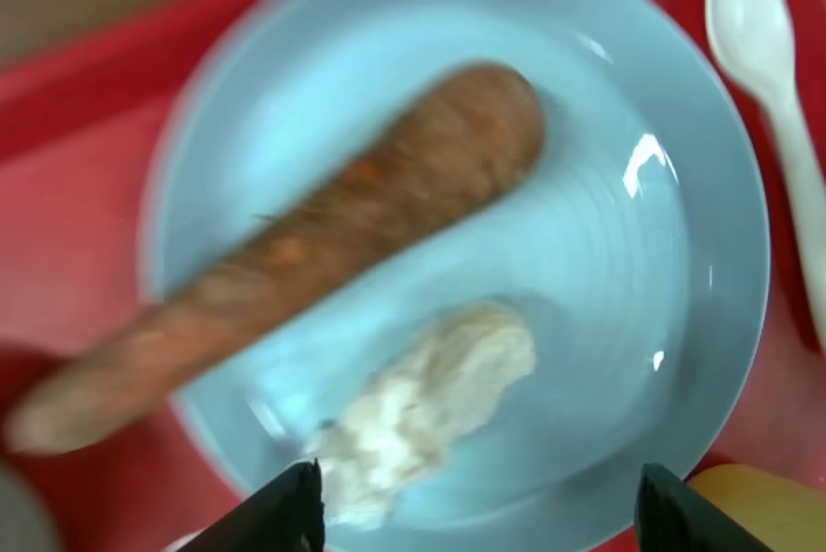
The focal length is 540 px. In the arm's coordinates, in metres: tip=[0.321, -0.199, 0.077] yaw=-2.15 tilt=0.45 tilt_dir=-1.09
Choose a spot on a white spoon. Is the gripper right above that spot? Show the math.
White spoon: at (763, 52)
Going straight down, the gripper lands at: (435, 411)
Offset right in the image ~ 0.116 m
Offset up in the image ~ 0.113 m
Image right, in the arm's axes = (cos(yaw), sin(yaw)) = (cos(-2.15), sin(-2.15)) = (-0.547, -0.837)
Image up, in the arm's axes = (-sin(yaw), cos(yaw)) = (0.837, -0.547)
Move = offset right * image right + offset up * image up = 0.116 * (-0.547, -0.837) + 0.113 * (0.837, -0.547) = (0.031, -0.159) m
New position = tip + move = (0.321, -0.199) + (0.031, -0.159) = (0.352, -0.358) m
Length of the move = sqrt(0.031**2 + (-0.159)**2) = 0.162 m
Lined up (within 0.02 m)? 0.162 >= 0.02, so no
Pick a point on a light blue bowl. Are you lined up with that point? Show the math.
Light blue bowl: at (619, 249)
Going straight down, the gripper lands at: (435, 411)
Offset right in the image ~ 0.068 m
Offset up in the image ~ 0.046 m
Image right, in the arm's axes = (cos(yaw), sin(yaw)) = (cos(-2.15), sin(-2.15)) = (-0.547, -0.837)
Image up, in the arm's axes = (-sin(yaw), cos(yaw)) = (0.837, -0.547)
Move = offset right * image right + offset up * image up = 0.068 * (-0.547, -0.837) + 0.046 * (0.837, -0.547) = (0.001, -0.082) m
New position = tip + move = (0.321, -0.199) + (0.001, -0.082) = (0.322, -0.281) m
Length of the move = sqrt(0.001**2 + (-0.082)**2) = 0.082 m
Lined up (within 0.02 m)? 0.082 >= 0.02, so no
